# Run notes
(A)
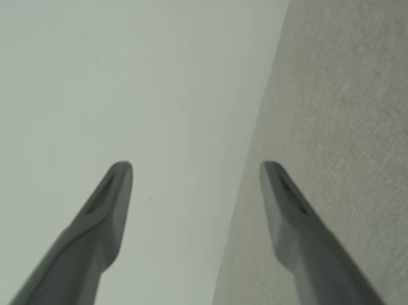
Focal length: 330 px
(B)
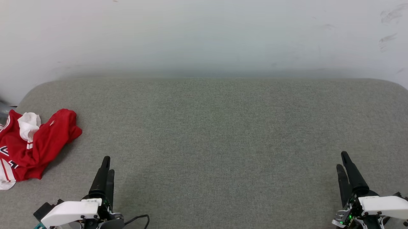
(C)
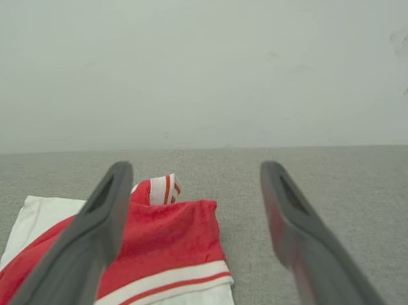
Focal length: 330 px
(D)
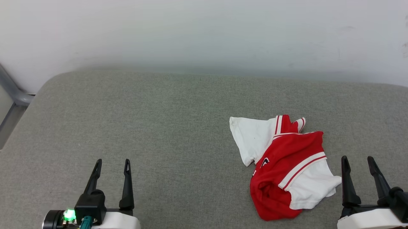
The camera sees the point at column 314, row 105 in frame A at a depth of 267 millimeters.
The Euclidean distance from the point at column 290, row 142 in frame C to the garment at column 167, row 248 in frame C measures 475 millimeters.
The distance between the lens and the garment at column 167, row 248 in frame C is 239 millimeters.
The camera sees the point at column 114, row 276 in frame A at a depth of 991 millimeters.
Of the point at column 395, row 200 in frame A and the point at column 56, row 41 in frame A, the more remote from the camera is the point at column 56, row 41 in frame A.
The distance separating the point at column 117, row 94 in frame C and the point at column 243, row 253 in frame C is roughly 469 millimeters.
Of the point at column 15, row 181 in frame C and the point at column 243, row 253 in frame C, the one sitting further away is the point at column 15, row 181 in frame C.
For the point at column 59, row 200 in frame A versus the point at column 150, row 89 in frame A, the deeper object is the point at column 59, row 200 in frame A.
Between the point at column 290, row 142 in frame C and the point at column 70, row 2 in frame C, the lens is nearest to the point at column 70, row 2 in frame C.
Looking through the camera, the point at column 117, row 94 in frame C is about 642 millimeters away.
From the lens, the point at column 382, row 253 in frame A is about 181 millimeters away.
